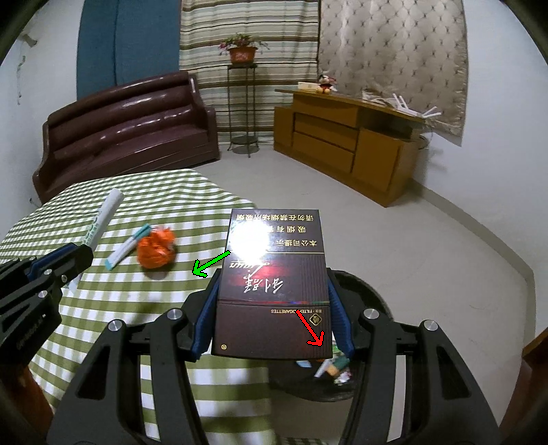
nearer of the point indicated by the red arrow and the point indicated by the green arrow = point indicated by the red arrow
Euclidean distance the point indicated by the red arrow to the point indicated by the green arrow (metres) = 0.169
